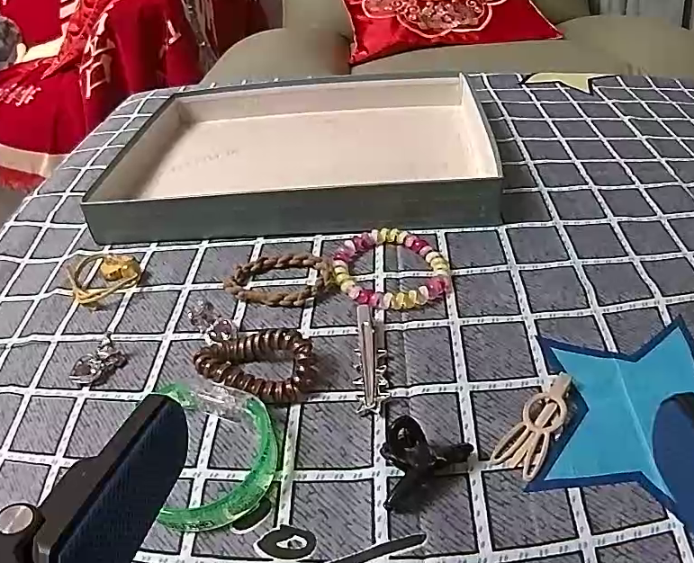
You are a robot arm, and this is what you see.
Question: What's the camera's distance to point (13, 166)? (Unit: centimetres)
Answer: 106.1 cm

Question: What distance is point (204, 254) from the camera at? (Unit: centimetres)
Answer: 35.7 cm

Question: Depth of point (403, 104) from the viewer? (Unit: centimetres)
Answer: 50.8 cm

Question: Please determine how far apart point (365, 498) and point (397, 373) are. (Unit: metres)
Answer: 0.069 m

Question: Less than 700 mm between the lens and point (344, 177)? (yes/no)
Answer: yes

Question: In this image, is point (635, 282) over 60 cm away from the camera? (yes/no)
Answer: no

